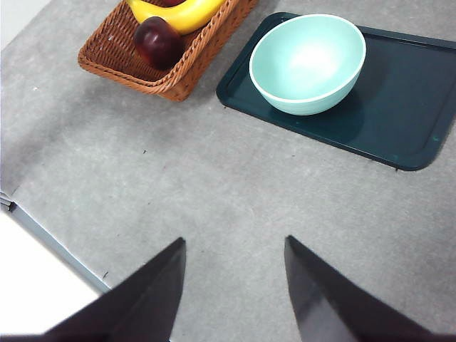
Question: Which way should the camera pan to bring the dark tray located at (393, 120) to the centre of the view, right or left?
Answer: right

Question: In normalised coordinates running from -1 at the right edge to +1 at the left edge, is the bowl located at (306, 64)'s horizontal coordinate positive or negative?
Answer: negative

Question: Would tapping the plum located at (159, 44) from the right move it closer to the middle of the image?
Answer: no

